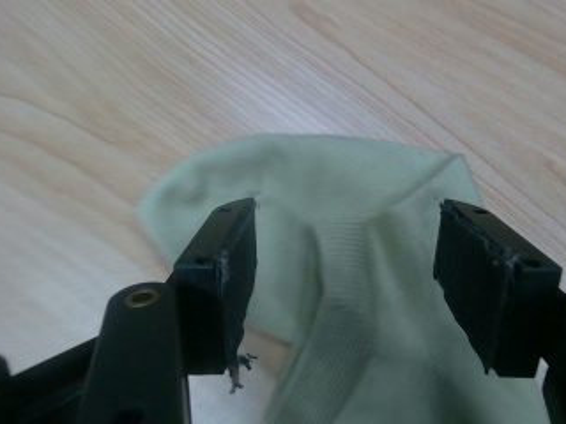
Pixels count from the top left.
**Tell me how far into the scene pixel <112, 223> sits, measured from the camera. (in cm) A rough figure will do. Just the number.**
14

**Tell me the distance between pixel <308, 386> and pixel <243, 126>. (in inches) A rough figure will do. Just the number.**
4

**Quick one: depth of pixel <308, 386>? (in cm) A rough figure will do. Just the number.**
10

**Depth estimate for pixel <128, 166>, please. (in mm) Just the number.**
144

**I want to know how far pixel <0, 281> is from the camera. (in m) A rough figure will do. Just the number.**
0.13

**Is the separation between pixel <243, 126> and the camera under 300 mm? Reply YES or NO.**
YES

